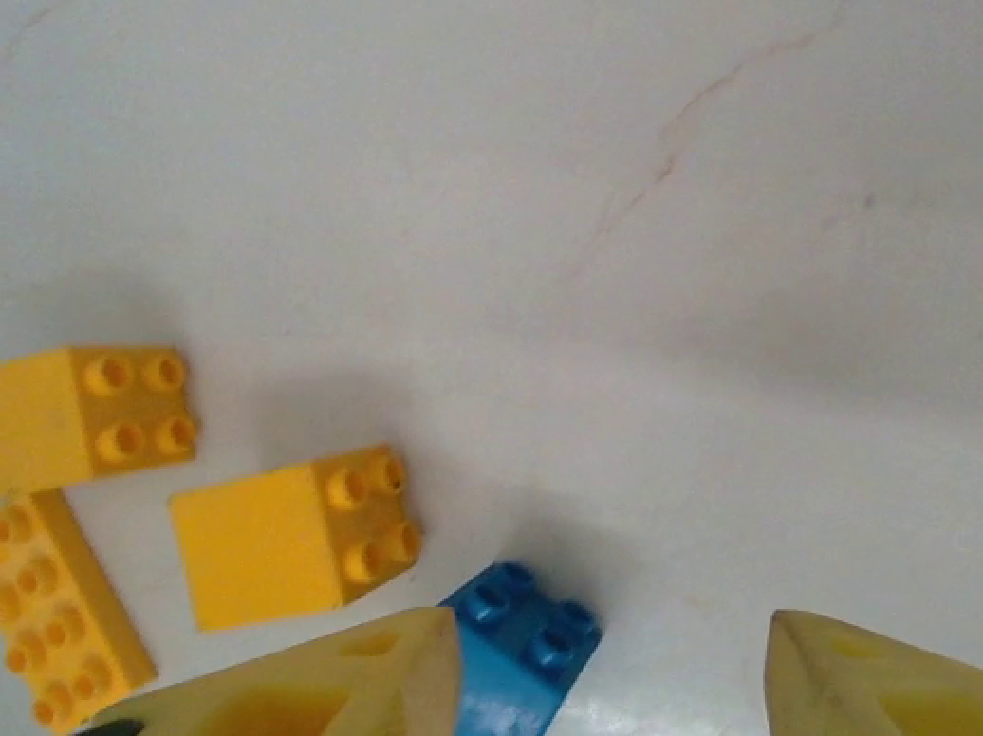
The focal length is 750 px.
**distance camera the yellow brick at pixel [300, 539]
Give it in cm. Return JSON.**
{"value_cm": 15.6}

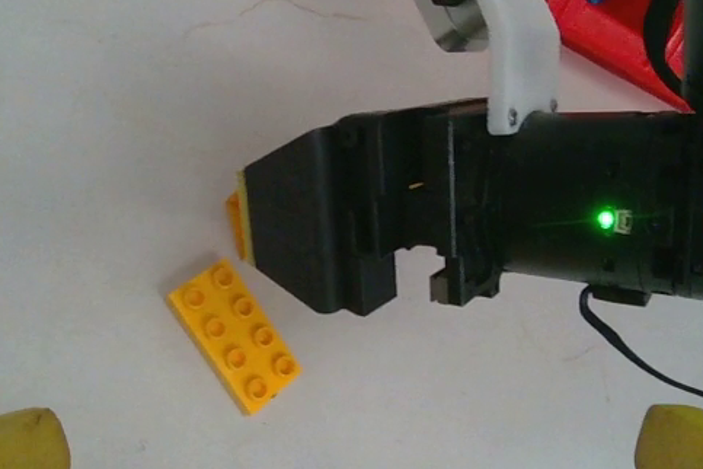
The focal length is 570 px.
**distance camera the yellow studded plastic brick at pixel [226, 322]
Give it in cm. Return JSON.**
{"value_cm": 25.2}

